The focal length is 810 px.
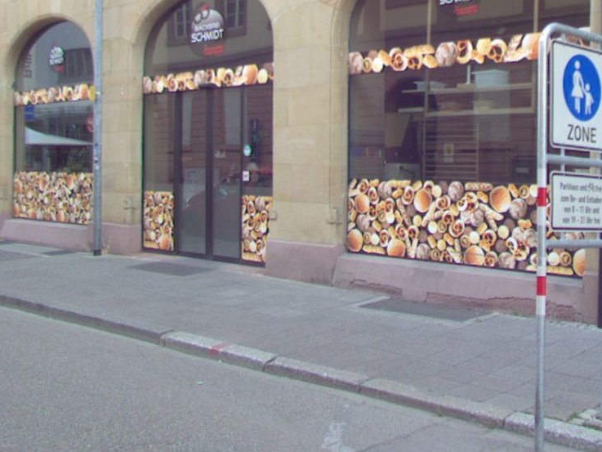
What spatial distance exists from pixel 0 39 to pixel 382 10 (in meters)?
8.29

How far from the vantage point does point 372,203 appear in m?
8.88

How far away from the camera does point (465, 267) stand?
808cm

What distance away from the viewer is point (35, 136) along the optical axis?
1533 centimetres

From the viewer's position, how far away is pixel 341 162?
9.08 meters

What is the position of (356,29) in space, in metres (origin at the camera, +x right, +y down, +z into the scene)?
(0.64, -2.19, 9.18)

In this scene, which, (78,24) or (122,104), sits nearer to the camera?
(122,104)

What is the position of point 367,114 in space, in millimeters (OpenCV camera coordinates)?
(788, -1273, 9395)

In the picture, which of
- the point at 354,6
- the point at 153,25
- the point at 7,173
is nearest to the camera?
the point at 354,6

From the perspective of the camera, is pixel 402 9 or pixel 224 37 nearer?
pixel 224 37

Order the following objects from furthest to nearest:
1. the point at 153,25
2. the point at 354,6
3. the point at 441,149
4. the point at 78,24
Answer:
the point at 441,149 → the point at 78,24 → the point at 153,25 → the point at 354,6

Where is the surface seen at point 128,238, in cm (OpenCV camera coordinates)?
(-247, 15, 1203)

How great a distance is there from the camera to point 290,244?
9570mm

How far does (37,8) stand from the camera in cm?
1380

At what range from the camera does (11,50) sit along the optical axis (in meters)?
14.6

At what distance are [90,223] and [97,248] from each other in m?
0.71

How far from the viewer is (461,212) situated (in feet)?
26.7

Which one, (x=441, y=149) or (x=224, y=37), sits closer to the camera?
(x=224, y=37)

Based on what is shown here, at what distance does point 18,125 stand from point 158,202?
4.63 metres

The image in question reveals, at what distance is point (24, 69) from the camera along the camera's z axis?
1508cm

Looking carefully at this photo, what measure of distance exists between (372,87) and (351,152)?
2.89 feet

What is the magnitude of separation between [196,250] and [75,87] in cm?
386

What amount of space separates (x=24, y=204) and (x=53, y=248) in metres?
1.74
